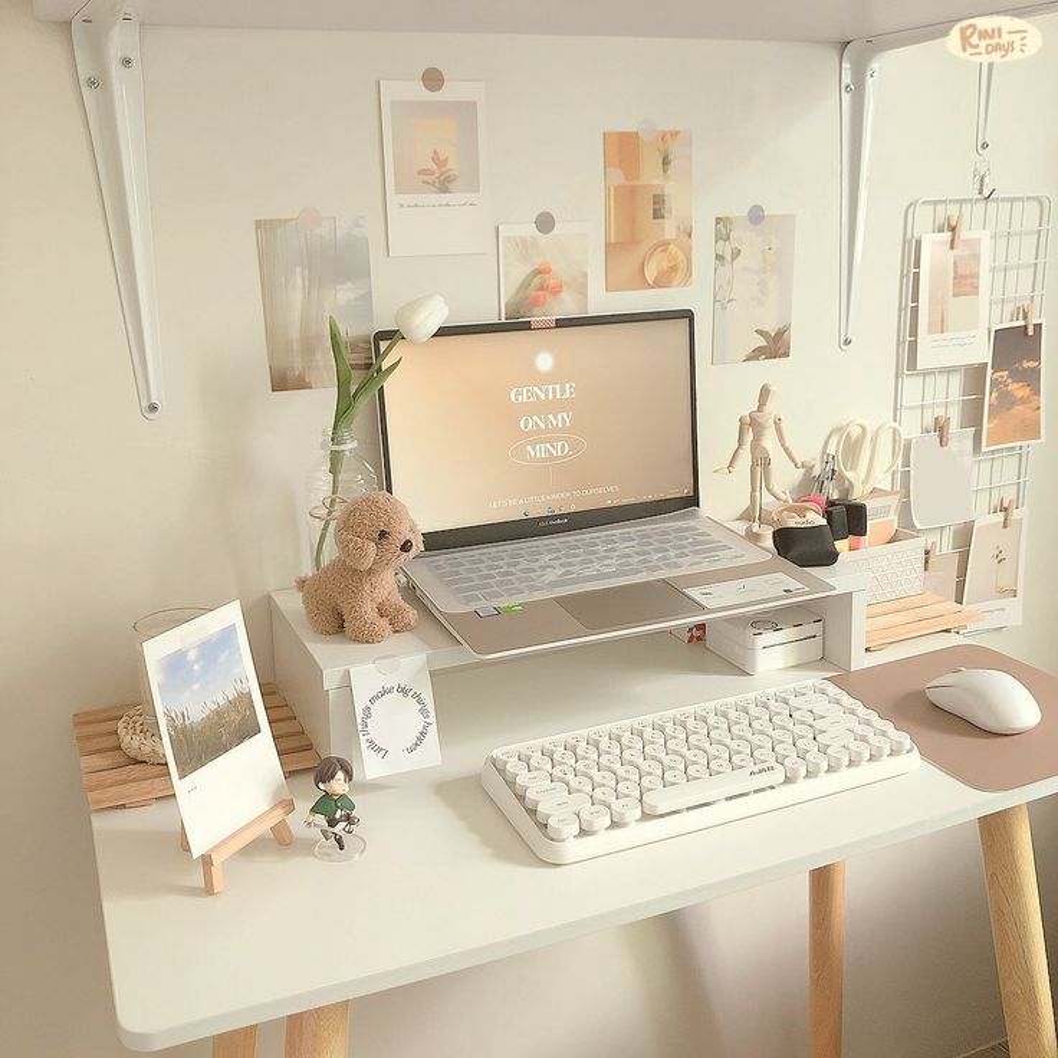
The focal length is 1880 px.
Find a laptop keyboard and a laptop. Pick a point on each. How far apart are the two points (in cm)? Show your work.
Laptop keyboard: pixel (580, 562), depth: about 167.5 cm
Laptop: pixel (564, 482), depth: about 174.8 cm
Difference across the image: about 7.5 cm
Depth difference = 174.8 - 167.5 = 7.3 cm
Total distance = sqrt(difference across the image^2 + depth difference^2) = sqrt(7.5^2 + 7.3^2) = 10.5 cm
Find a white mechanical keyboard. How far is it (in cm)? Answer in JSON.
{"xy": [693, 766], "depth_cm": 148.8}
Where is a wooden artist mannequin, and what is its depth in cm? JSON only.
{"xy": [762, 460], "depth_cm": 184.0}
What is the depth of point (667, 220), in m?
1.78
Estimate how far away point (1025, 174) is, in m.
1.97
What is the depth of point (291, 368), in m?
1.67
